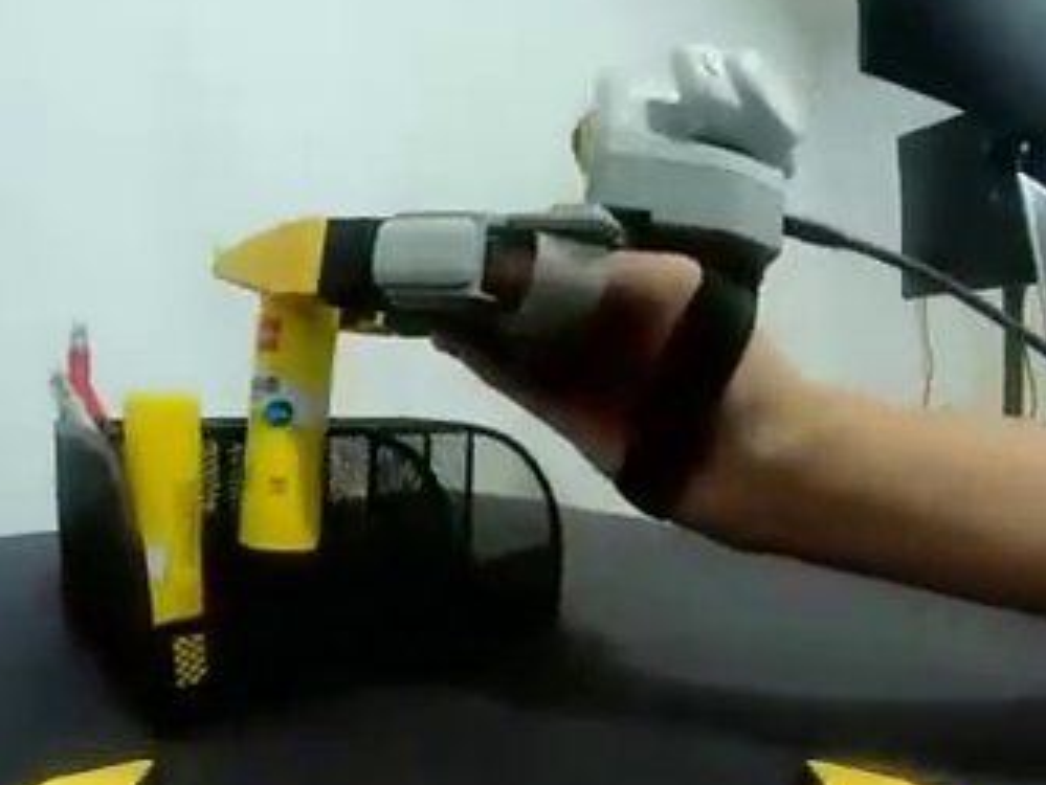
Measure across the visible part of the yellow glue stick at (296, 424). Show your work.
True size ≈ 2.7 cm
Edges: (248, 421), (323, 427)
Size in the image = √((323 - 248)² + (427 - 421)²) = 75 px
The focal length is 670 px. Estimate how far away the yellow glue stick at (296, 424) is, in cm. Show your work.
Depth = focal length · true size / size in the image = 670 · 2.7 / 75 = 24.1 cm
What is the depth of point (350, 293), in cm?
19.5
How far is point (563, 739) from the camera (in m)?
0.216
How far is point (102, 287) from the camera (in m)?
0.505
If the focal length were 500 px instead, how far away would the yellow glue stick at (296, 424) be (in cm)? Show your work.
Depth = focal length · true size / size in the image = 500 · 2.7 / 75 = 18.0 cm
